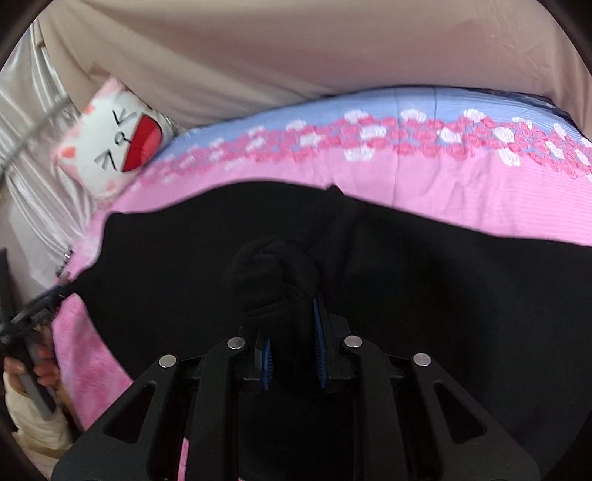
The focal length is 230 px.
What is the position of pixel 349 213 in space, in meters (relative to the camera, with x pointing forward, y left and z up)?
(0.165, -0.040, 0.022)

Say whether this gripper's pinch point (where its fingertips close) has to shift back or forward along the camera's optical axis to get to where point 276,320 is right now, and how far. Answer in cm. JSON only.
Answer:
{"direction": "back", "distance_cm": 3.5}

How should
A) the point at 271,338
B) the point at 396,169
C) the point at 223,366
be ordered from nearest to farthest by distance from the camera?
the point at 223,366 < the point at 271,338 < the point at 396,169

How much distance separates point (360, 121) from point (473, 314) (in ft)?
0.87

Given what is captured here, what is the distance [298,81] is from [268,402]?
41.4cm

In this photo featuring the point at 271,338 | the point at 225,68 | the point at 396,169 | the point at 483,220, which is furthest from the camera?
the point at 225,68

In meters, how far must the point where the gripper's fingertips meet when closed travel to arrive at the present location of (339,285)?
0.03

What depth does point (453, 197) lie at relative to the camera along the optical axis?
0.533 ft

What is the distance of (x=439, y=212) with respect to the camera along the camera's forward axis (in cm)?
15.7

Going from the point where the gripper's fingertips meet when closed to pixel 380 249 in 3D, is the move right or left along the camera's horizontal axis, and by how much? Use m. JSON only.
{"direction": "right", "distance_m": 0.056}

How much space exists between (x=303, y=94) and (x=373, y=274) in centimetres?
34.5

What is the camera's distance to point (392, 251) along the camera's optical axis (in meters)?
0.14

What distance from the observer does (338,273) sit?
0.468 feet

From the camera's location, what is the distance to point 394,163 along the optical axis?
7.99 inches

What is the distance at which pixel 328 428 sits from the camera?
92 mm

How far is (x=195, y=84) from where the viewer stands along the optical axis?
1.032 feet

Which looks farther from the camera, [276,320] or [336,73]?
[336,73]

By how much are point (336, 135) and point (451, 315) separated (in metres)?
0.23

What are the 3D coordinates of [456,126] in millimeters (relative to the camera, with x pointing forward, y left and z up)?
(223, -221, 160)

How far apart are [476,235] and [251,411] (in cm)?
19.0

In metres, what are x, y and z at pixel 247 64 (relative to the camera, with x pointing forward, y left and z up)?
(0.268, 0.076, 0.277)

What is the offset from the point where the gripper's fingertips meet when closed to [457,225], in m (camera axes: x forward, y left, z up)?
(0.007, -0.118, 0.049)

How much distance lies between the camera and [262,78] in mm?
301

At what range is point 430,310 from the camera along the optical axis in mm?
115

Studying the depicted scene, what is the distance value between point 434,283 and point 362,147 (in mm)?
170

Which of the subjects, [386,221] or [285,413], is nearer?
[285,413]

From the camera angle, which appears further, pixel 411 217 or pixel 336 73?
pixel 336 73
